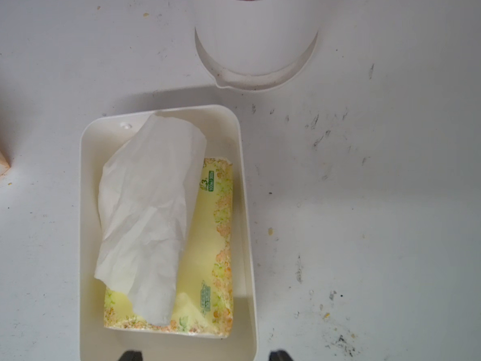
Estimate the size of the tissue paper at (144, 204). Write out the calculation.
Actual span ≈ 12.3 cm
Edge pixels: (125, 294), (163, 117)
Span in the image = √((163 − 125)² + (294 − 117)²) = 181 px
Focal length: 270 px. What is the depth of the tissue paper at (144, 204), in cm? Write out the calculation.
Depth = focal length × actual span ÷ span in the image = 270 × 12.3 ÷ 181 = 18.3 cm
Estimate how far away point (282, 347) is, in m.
0.235
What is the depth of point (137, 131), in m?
0.229
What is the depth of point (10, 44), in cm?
30.4
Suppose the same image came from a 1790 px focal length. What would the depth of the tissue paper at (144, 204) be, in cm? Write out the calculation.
Depth = focal length × actual span ÷ span in the image = 1790 × 12.3 ÷ 181 = 121.6 cm
